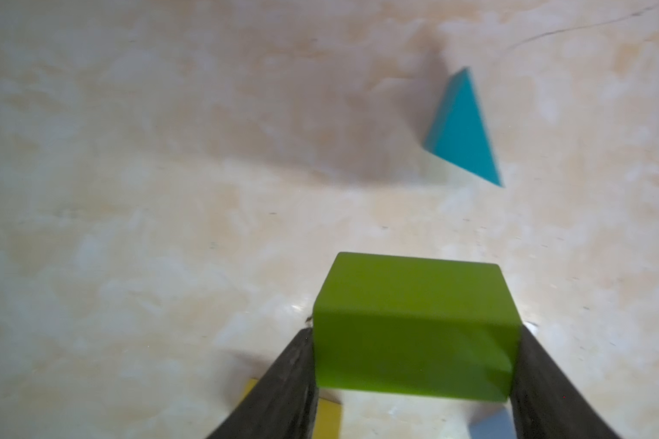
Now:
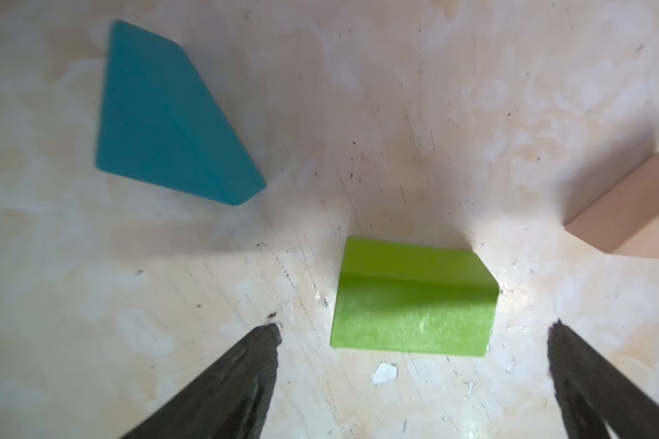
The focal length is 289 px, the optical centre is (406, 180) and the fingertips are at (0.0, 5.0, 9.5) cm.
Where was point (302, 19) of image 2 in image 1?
[529, 69]
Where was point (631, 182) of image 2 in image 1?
out of view
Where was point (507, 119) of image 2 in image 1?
[645, 154]
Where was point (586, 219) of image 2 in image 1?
out of view
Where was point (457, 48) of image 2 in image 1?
[623, 101]
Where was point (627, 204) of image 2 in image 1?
out of view
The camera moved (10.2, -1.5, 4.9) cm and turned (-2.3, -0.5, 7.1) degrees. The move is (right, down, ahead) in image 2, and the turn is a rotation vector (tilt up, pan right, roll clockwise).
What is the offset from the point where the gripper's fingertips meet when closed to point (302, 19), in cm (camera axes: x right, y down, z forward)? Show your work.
Match in image 1: (529, 69)
Lens distortion: small
Corrected for the turn = (529, 69) rotated by (2.3, 0.5, -7.1) degrees = (518, 40)
Disparity in x = 518 - 302 = 216 px
Pixels from centre = 518 - 406 = 112 px
Depth = (focal length × move right - pixels from centre × move ahead) / disparity = (289 × 10.2 - 112 × 4.9) / 216 = (2947.8 - 548.8) / 216 = 2399 / 216 = 11.1 cm
Right of the camera ≈ -4.0 cm
Down from the camera ≈ -5.8 cm
From the fingertips = (right, down, depth) - fingertips = (-4.0, -5.8, 11.1) - (0.0, 5.0, 9.5) = (-4.0, -10.8, 1.6) cm
Would closing now pinch that exact spot? no
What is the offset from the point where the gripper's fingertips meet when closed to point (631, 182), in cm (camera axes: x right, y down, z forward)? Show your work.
Match in image 1: out of view, so can't triangulate
Depth by eye ≈ 13.4 cm
Right of the camera = (x - centre x) × depth / focal length = (631 - 406) × 13.4 / 289 = 10.4 cm
Down from the camera = (y - centre y) × depth / focal length = (182 - 180) × 13.4 / 289 = 0.1 cm
From the fingertips = (right, down, depth) - fingertips = (10.4, 0.1, 13.4) - (0.0, 5.0, 9.5) = (10.4, -4.9, 3.9) cm
Would closing now pinch that exact spot? no
